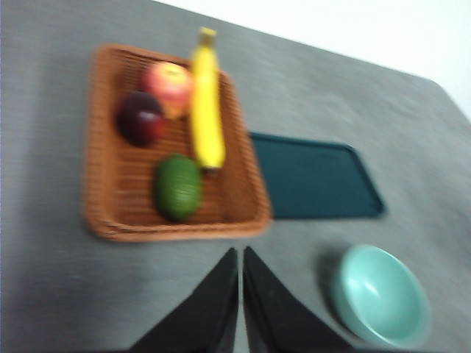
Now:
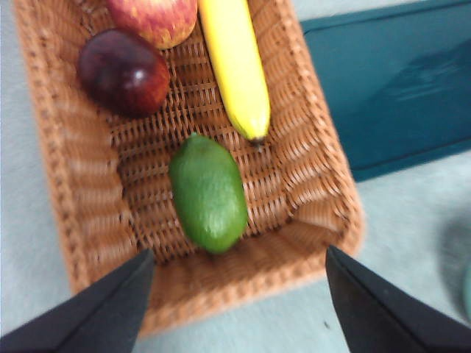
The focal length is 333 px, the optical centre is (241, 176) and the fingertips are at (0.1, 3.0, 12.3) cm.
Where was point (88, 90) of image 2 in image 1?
[117, 121]
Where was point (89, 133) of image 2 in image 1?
[112, 142]
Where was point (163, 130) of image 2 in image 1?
[152, 158]
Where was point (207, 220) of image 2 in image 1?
[174, 194]
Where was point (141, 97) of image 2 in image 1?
[147, 129]
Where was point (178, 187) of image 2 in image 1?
[161, 176]
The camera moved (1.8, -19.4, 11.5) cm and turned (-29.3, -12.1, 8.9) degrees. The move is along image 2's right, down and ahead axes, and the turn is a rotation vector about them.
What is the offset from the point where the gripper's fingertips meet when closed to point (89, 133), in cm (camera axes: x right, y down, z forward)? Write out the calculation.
Same point in image 1: (112, 142)
Lens distortion: small
Corrected for the turn = (112, 142) rotated by (29.3, 12.1, -8.9) degrees = (154, -29)
Shift in y = -29 − 133 = -162 px
Pixels from centre = -29 − 176 = -205 px
Depth = (focal length × move down − pixels from centre × move ahead) ÷ shift = (333 × (-19.4) − (-205) × 11.5) ÷ (-162) = (-6460.2 − (-2357.5)) ÷ (-162) = -4102.7 ÷ (-162) = 25.3 cm
Right of the camera ≈ -11.4 cm
Down from the camera ≈ -3.3 cm
From the fingertips = (right, down, depth) − fingertips = (-11.4, -3.3, 25.3) − (0.1, 3.0, 12.3) = (-11.5, -6.3, 13.0) cm
Between the fingers? no
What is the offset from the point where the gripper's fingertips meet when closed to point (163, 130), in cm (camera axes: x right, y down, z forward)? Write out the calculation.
Same point in image 1: (152, 158)
Lens distortion: small
Corrected for the turn = (152, 158) rotated by (29.3, 12.1, -8.9) degrees = (201, -19)
Shift in y = -19 − 130 = -149 px
Pixels from centre = -19 − 176 = -195 px
Depth = (focal length × move down − pixels from centre × move ahead) ÷ shift = (333 × (-19.4) − (-195) × 11.5) ÷ (-149) = (-6460.2 − (-2242.5)) ÷ (-149) = -4217.7 ÷ (-149) = 28.3 cm
Right of the camera = (x − centre x) × depth ÷ focal length = (163 − 241) × 28.3 ÷ 333 = -6.6 cm
Down from the camera = (y − centre y) × depth ÷ focal length = (130 − 176) × 28.3 ÷ 333 = -3.9 cm
From the fingertips = (right, down, depth) − fingertips = (-6.6, -3.9, 28.3) − (0.1, 3.0, 12.3) = (-6.7, -6.9, 16.0) cm
Between the fingers? no
